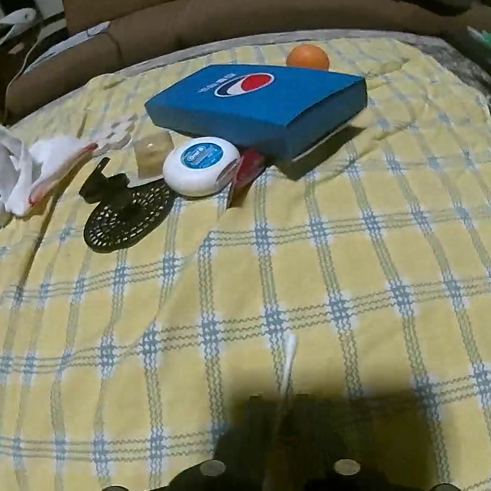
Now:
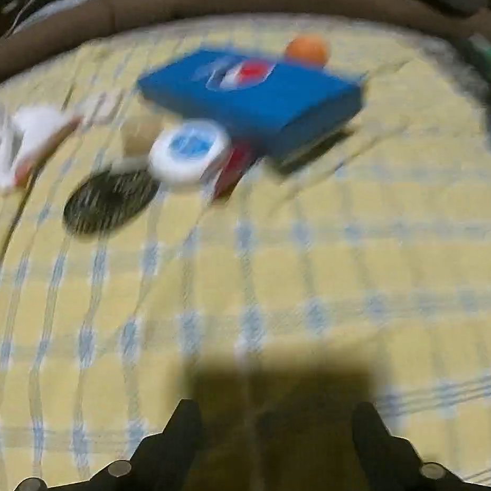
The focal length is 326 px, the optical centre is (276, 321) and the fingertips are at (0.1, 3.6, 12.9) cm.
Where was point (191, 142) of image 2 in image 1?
[202, 152]
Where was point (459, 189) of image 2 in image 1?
[474, 173]
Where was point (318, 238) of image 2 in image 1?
[335, 232]
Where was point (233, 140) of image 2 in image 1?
[243, 146]
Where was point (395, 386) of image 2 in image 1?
[428, 375]
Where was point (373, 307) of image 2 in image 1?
[398, 296]
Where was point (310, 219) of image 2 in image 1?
[325, 214]
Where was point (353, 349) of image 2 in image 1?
[380, 340]
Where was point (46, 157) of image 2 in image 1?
[66, 181]
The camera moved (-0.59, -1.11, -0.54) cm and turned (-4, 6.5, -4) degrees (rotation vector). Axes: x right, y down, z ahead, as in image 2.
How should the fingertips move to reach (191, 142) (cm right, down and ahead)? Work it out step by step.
Same point in image 1: (202, 152)
Lens distortion: too large to triangulate
Depth ≈ 16.1 cm
Right of the camera ≈ -4.8 cm
Down from the camera ≈ -10.2 cm
From the fingertips = (right, down, depth) - fingertips = (-4.8, -10.2, 16.1) - (0.1, 3.6, 12.9) = (-4.9, -13.8, 3.2) cm
If I closed now, would that point be between the fingertips? no
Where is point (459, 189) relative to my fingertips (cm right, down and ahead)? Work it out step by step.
Same point in image 1: (474, 173)
Lens distortion: too large to triangulate
Depth ≈ 17.7 cm
Right of the camera ≈ 12.1 cm
Down from the camera ≈ -8.7 cm
From the fingertips = (right, down, depth) - fingertips = (12.1, -8.7, 17.7) - (0.1, 3.6, 12.9) = (12.0, -12.3, 4.8) cm
If I closed now, would that point be between the fingertips? no
